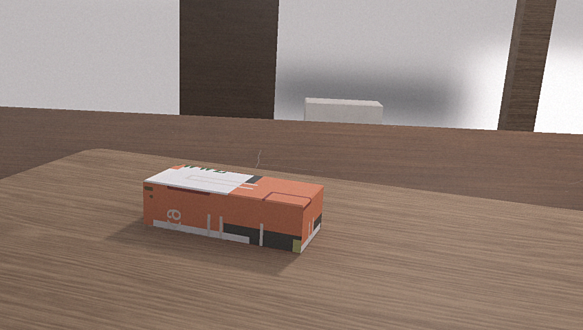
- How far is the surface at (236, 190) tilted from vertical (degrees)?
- Roughly 90°
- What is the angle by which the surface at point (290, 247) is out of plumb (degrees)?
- Roughly 1°
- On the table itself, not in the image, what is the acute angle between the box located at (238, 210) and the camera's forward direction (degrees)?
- Roughly 73°
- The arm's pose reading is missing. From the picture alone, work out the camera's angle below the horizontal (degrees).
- Roughly 15°
